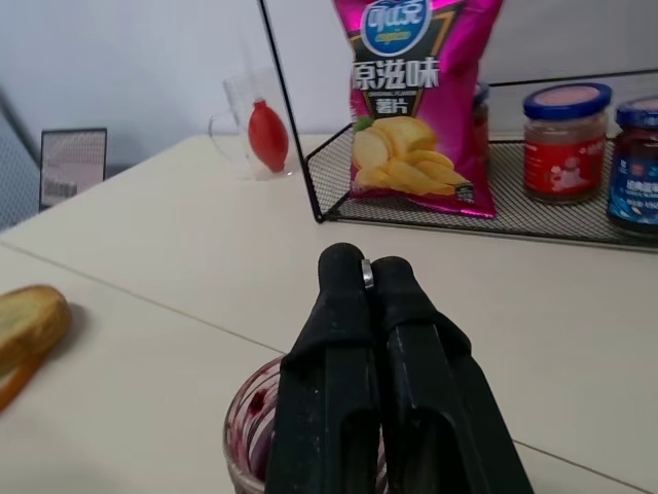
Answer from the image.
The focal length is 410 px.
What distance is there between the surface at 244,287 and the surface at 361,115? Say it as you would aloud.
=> seventeen centimetres
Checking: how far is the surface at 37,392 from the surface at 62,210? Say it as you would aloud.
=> forty-two centimetres
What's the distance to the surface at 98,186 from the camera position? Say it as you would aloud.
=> sixty-eight centimetres
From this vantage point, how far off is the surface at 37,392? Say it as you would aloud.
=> twenty-eight centimetres
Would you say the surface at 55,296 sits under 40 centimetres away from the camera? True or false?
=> true
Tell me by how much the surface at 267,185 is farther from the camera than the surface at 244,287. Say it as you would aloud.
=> eighteen centimetres
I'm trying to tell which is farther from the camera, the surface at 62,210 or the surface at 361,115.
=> the surface at 62,210
